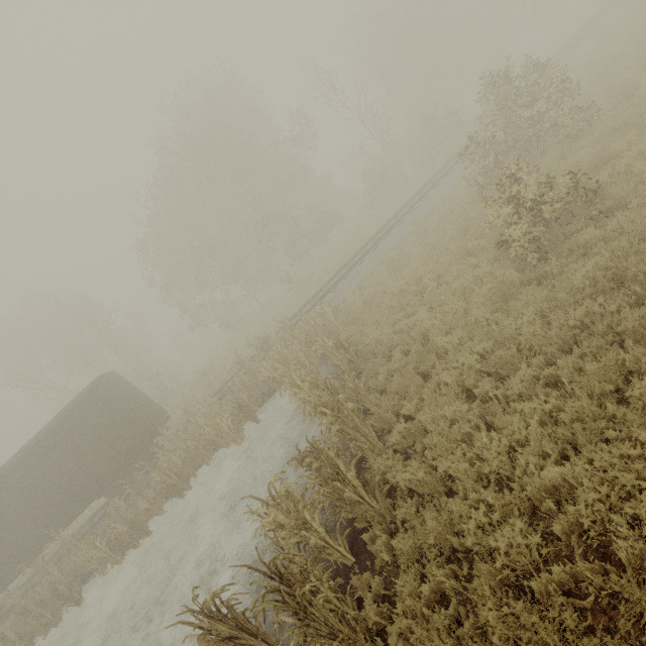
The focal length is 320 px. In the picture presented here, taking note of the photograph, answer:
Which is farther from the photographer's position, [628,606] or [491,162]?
[491,162]

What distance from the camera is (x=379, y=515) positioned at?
18.1ft

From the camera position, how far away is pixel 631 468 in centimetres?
360

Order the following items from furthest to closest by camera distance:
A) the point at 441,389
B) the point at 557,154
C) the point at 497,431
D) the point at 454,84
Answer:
the point at 454,84 → the point at 557,154 → the point at 441,389 → the point at 497,431

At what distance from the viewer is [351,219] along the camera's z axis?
33.6m

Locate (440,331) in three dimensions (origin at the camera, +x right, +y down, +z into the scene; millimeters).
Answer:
(3049, 222, 8375)

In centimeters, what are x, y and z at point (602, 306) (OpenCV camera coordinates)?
(458, -27, 530)

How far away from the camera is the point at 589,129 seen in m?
10.7

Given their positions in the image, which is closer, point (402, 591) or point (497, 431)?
point (402, 591)

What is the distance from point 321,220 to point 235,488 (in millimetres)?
19615

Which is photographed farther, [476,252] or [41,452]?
[41,452]

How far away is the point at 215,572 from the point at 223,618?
3.58 meters

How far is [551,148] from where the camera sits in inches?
467

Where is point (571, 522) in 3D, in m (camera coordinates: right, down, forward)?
(2.93, 2.35, 3.80)

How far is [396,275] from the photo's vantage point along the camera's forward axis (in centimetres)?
1323

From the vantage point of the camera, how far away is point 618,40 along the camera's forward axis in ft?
49.9

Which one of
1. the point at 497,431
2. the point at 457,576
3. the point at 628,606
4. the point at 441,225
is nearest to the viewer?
the point at 628,606

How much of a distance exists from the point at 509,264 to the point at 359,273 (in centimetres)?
918

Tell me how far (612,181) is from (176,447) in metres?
17.7

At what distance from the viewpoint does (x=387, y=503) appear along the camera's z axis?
214 inches
